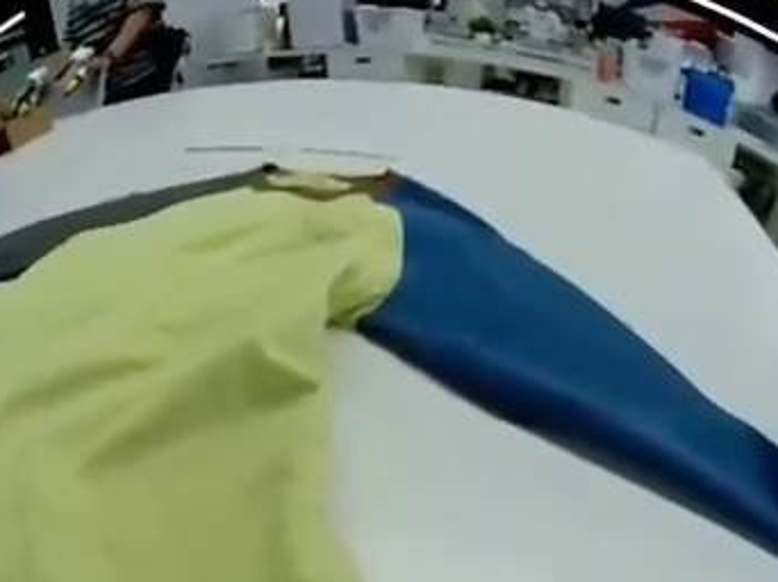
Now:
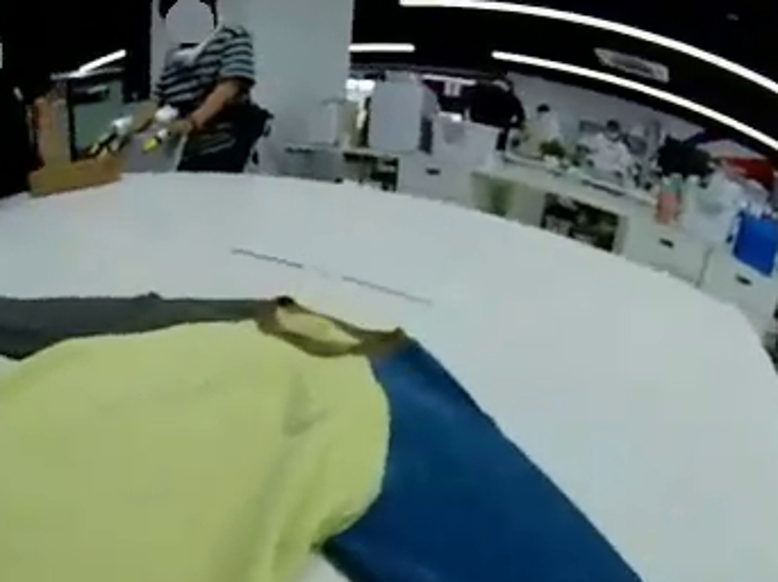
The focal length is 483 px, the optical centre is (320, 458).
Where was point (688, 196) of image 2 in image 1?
[629, 57]
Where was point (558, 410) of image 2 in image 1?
[544, 222]
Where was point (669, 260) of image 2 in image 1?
[619, 115]
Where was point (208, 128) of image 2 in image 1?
[126, 59]
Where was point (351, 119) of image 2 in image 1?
[270, 25]
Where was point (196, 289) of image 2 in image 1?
[175, 180]
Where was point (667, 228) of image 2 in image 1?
[612, 87]
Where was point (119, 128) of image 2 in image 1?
[36, 80]
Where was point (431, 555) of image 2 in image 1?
[466, 334]
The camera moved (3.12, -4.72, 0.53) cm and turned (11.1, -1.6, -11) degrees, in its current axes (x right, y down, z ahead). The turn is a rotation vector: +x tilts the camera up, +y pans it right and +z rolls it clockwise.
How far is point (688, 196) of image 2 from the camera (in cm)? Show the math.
In image 1: (629, 57)
Lens distortion: too large to triangulate
Depth by eye ≈ 145.3 cm
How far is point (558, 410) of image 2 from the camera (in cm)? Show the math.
In image 1: (544, 222)
Lens distortion: too large to triangulate
Depth by eye ≈ 32.7 cm
